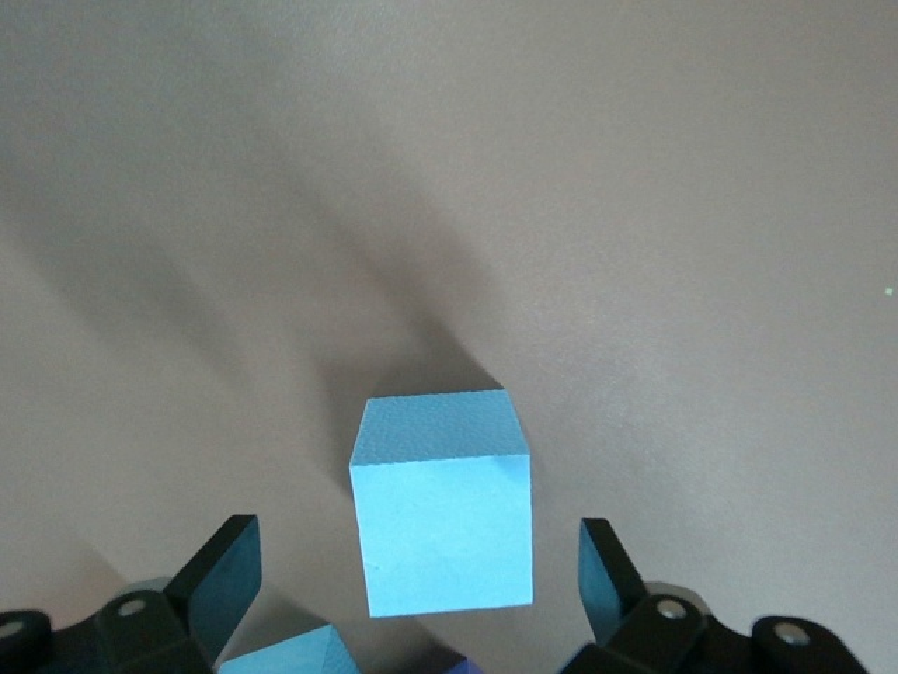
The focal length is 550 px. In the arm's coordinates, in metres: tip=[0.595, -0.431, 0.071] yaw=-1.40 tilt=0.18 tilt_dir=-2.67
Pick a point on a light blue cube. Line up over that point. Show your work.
Light blue cube: pixel (442, 521)
Spot straight below the gripper: (419, 514)
Offset right in the image ≈ 0.008 m
Offset up in the image ≈ -0.002 m
Image right, in the arm's axes = (cos(yaw), sin(yaw)) = (cos(-1.40), sin(-1.40)) = (0.170, -0.985)
Image up, in the arm's axes = (-sin(yaw), cos(yaw)) = (0.985, 0.170)
Move = offset right · image right + offset up · image up = 0.008 · (0.170, -0.985) + (-0.002) · (0.985, 0.170) = (-0.001, -0.008) m
Target = tip + move = (0.595, -0.431) + (-0.001, -0.008) = (0.594, -0.439) m
Distance to move = √((-0.001)² + (-0.008)²) = 0.008 m
Already lined up (within 0.02 m)? 0.008 < 0.02, so yes
